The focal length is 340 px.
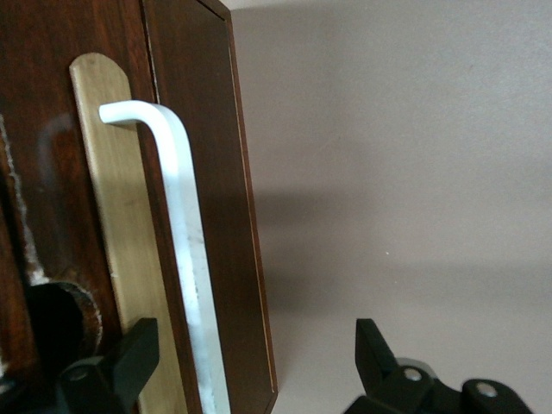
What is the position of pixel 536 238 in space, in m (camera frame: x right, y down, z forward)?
(0.179, 0.019, 0.230)

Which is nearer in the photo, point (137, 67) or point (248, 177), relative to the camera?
point (137, 67)

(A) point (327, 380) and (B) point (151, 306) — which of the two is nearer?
(B) point (151, 306)

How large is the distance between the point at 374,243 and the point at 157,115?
0.197 metres

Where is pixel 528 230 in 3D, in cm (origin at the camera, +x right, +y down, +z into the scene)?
(17.4, 1.4, 23.1)

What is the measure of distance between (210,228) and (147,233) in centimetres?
7.0

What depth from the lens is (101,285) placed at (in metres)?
0.130

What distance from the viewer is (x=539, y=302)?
23.7 cm

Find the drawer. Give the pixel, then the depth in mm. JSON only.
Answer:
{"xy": [52, 224], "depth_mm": 113}

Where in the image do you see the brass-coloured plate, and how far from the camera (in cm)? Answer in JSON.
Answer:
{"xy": [122, 234], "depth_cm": 13.7}

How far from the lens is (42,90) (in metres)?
0.113

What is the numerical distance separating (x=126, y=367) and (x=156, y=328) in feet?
0.096

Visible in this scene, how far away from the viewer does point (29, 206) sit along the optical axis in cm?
10.6

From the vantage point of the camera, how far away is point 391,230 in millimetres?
260

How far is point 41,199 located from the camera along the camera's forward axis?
0.361 ft

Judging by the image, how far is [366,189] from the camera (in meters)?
0.260

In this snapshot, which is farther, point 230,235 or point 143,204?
point 230,235

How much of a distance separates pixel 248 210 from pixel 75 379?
19.3cm

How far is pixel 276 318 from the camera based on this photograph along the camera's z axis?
0.306m
